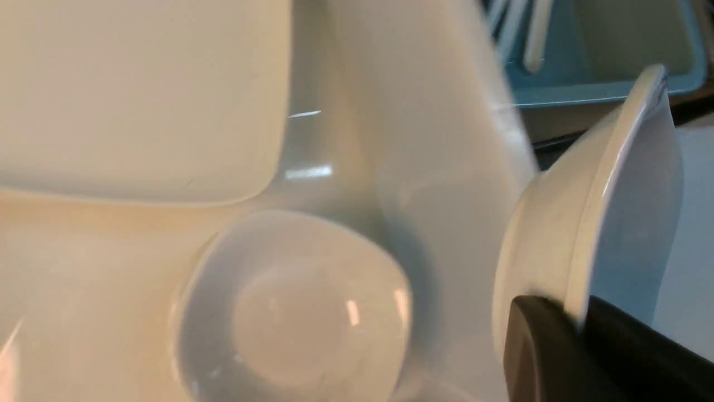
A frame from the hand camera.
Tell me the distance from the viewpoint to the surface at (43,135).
~286 mm
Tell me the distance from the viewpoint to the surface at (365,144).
~384 mm
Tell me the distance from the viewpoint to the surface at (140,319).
~314 mm
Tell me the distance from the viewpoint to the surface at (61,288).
~304 mm
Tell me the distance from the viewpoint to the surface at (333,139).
~377 mm
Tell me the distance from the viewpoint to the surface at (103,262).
~314 mm
